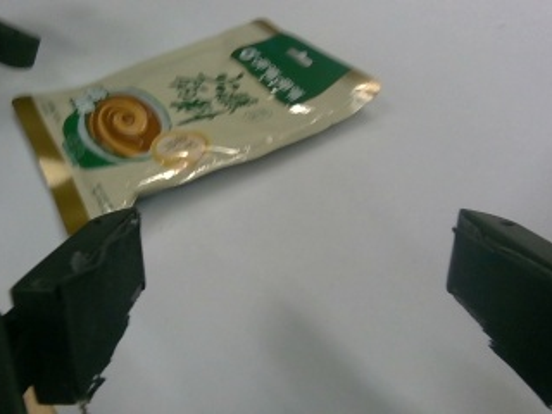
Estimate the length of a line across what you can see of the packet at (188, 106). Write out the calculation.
Physical span ≈ 18.1 cm
Endpoints: (41, 166), (321, 52)
Apparent span = √((321 − 41)² + (166 − 52)²) = 302 px
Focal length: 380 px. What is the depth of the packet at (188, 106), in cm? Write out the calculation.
Distance from the camera = focal length × physical span ÷ apparent span = 380 × 18.1 ÷ 302 = 22.8 cm
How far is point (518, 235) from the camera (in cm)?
7.8
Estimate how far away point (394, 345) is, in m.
0.151
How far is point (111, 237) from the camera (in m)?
0.080
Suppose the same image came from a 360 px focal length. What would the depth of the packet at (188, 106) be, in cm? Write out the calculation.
Distance from the camera = focal length × physical span ÷ apparent span = 360 × 18.1 ÷ 302 = 21.6 cm
